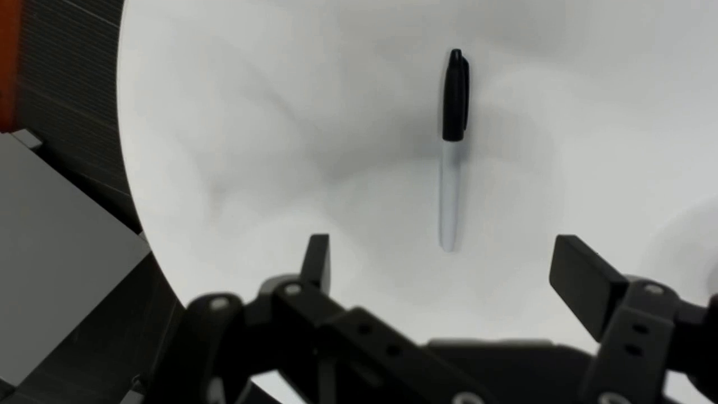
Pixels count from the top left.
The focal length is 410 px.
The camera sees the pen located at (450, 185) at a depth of 285 mm.
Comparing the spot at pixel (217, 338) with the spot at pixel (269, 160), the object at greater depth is the spot at pixel (269, 160).
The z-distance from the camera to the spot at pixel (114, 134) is 1102 mm.
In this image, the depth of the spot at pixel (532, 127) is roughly 268 mm.
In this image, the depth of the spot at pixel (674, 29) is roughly 235 mm.
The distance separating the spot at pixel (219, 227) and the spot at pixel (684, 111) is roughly 333 mm.
